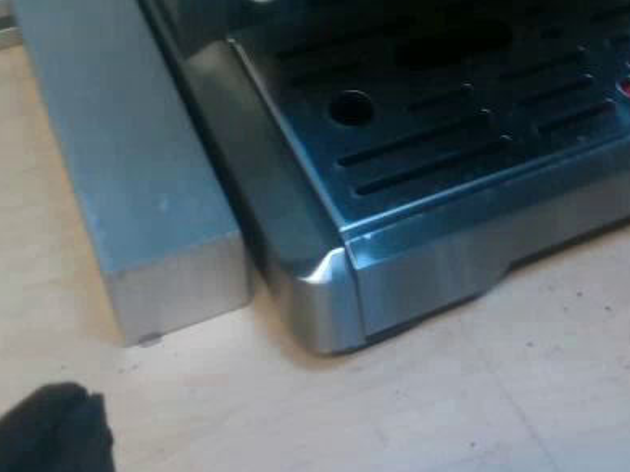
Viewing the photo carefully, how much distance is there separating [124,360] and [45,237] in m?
0.07

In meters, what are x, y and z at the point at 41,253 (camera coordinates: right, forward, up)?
(-0.113, 0.414, -0.007)

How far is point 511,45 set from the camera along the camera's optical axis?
40.9 centimetres

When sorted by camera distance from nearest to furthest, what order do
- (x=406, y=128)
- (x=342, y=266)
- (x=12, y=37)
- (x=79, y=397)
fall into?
(x=79, y=397) → (x=342, y=266) → (x=406, y=128) → (x=12, y=37)

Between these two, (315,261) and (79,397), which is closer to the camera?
(79,397)

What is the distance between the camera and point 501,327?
15.40 inches

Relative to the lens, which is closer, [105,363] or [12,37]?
[105,363]

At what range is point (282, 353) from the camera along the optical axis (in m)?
0.39

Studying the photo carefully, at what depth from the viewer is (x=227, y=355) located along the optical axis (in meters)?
0.39

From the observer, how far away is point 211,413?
0.37 meters

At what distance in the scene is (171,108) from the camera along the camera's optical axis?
1.293ft

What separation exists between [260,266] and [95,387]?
0.250ft

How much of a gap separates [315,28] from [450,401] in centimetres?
16.5

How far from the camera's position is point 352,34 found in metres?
0.41

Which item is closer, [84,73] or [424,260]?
[424,260]

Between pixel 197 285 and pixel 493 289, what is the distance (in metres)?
0.12

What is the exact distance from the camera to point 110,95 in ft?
1.31

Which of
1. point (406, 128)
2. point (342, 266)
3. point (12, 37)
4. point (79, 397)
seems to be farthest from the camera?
point (12, 37)

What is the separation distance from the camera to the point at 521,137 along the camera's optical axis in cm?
37.7

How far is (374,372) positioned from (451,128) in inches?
3.95

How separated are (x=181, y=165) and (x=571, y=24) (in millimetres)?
178

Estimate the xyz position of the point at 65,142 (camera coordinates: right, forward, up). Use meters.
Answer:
(-0.096, 0.385, 0.036)

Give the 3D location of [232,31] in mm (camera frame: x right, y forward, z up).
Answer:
(-34, 409, 85)
